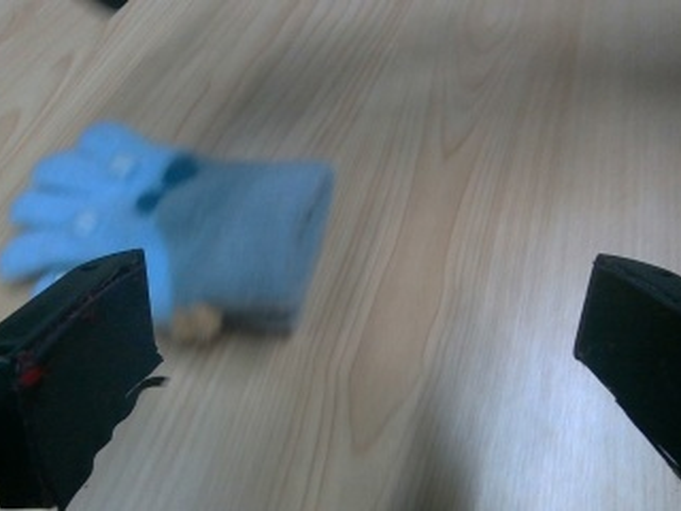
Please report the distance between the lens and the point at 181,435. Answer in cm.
I'd say 14.6 centimeters.
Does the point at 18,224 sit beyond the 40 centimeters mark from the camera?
No
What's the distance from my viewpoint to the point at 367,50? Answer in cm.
Depth: 24.9 centimeters.
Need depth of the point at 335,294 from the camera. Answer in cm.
It's 17.2 centimeters away.
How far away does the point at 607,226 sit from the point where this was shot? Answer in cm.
About 18.4 centimeters.
